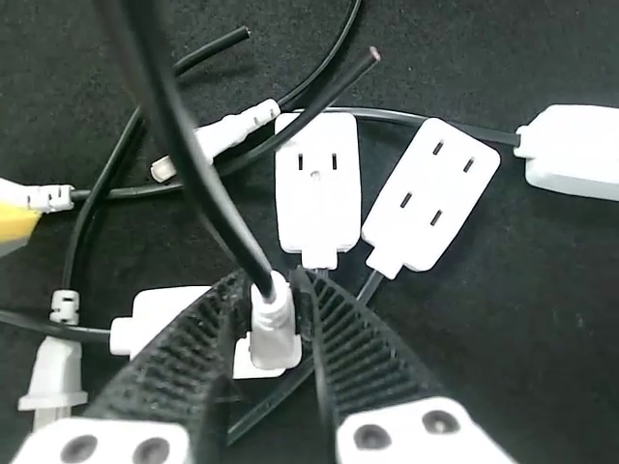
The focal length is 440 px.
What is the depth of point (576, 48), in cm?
18.5
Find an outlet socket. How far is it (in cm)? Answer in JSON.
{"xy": [317, 189], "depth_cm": 15.1}
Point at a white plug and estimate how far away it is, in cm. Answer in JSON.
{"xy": [269, 336], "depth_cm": 12.3}
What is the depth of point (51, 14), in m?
0.185
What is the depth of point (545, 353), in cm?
15.9
